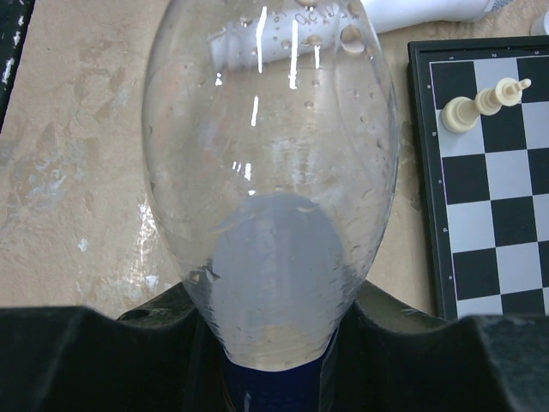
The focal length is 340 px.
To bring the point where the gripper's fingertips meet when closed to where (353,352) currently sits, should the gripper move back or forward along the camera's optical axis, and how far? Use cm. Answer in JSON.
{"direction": "back", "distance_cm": 7.8}

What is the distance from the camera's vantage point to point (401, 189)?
0.264 metres

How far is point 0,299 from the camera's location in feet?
0.753

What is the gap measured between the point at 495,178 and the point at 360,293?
8.57 inches

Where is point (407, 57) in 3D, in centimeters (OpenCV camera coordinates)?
(10.1, -12.2, 26.6)

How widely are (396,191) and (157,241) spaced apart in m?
0.185

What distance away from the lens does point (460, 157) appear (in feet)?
0.815

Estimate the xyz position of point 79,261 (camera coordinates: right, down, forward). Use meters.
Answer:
(-0.143, 0.035, 0.236)

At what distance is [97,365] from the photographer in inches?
1.54

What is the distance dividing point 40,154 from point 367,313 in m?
0.255

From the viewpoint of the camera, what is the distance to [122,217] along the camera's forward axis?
24.0 cm

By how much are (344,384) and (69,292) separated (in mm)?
225

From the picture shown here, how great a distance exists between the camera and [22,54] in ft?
0.767

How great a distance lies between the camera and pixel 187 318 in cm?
7.0

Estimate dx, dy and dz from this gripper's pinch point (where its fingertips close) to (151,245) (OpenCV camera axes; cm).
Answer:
(-9.2, 0.6, 9.3)

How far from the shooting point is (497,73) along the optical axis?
0.253 m

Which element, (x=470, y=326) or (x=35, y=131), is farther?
(x=35, y=131)

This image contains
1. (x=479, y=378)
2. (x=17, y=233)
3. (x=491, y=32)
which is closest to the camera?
(x=479, y=378)

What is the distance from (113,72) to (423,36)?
0.782 feet

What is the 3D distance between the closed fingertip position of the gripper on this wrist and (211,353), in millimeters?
70

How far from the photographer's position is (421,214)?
26.6 centimetres

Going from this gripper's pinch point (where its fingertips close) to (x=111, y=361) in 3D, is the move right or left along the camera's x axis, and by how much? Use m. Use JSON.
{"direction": "left", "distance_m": 0.020}

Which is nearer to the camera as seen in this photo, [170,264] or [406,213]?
[170,264]

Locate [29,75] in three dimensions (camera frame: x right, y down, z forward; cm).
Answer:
(-17.7, -9.5, 23.4)

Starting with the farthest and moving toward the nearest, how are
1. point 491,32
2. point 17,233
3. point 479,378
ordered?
1. point 491,32
2. point 17,233
3. point 479,378

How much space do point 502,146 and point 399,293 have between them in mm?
136

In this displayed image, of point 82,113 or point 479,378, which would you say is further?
point 82,113
